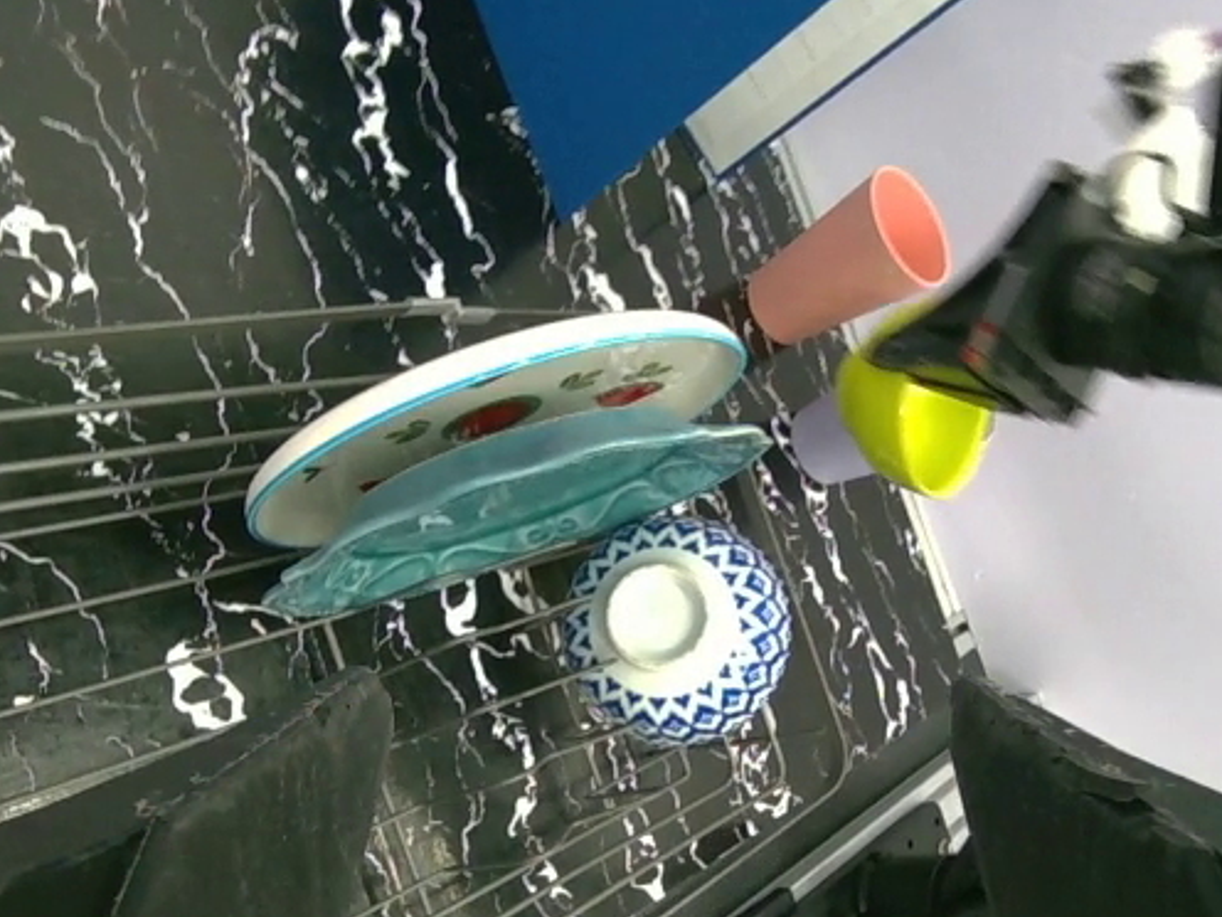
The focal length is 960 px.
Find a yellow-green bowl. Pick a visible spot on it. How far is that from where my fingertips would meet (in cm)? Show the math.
Where the fingertips would meet: at (673, 693), depth ≈ 14.9 cm
Yellow-green bowl: at (920, 437), depth ≈ 51.1 cm
Forward = object depth − fingertip depth = 51.1 − 14.9 = 36.2 cm
Right of the fingertips ≈ 12.7 cm
Down from the fingertips ≈ -8.9 cm
Total distance = √(forward² + right² + down²) = √(36.2² + 12.7² + (-8.9)²) = 39.4 cm
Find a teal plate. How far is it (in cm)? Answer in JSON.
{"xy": [575, 499], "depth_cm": 39.3}
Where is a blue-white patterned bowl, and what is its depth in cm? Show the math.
Position in the image: (678, 639)
Edges: (562, 631), (789, 631)
Apparent span = 789 − 562 = 227 px
True span ≈ 10.8 cm
Distance = focal length × true span / apparent span = 960 × 10.8 / 227 = 45.7 cm
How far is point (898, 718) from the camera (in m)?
0.718
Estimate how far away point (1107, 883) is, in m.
0.097
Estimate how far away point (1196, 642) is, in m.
0.769
